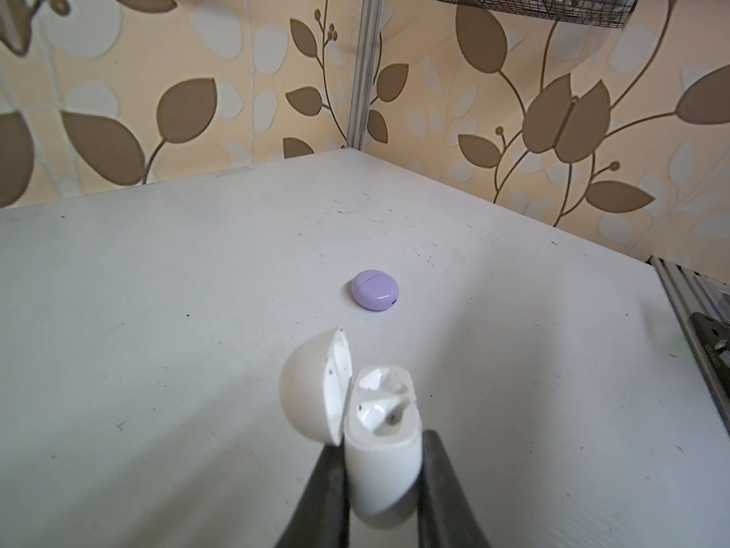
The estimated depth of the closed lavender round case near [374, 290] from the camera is 30.8 centimeters.
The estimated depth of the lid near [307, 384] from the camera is 8.3 centimeters.
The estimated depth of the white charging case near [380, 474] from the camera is 7.2 centimeters.
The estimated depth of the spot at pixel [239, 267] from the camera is 33.5 centimeters.
